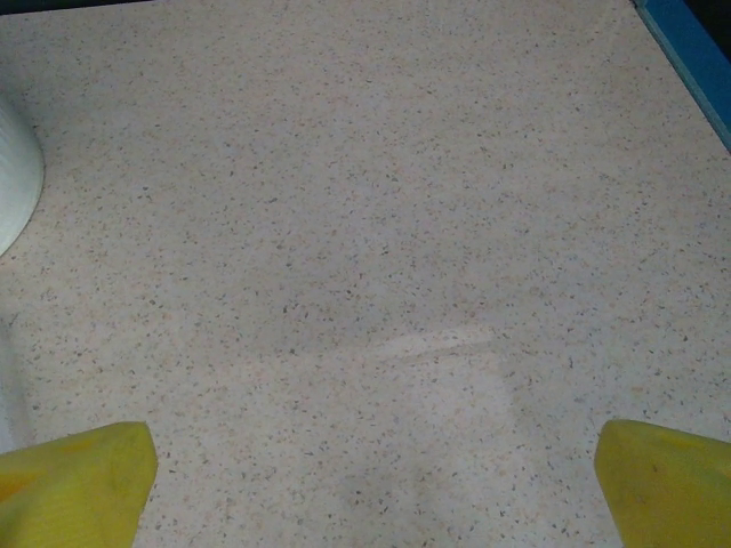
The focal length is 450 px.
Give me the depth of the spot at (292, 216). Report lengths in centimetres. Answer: 35.7 centimetres
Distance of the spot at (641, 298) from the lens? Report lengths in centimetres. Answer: 32.6 centimetres
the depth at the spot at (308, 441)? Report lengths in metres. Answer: 0.284 metres
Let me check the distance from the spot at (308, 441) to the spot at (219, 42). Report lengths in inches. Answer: 15.5 inches
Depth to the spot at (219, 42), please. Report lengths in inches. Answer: 17.6 inches
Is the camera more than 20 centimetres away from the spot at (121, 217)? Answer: yes
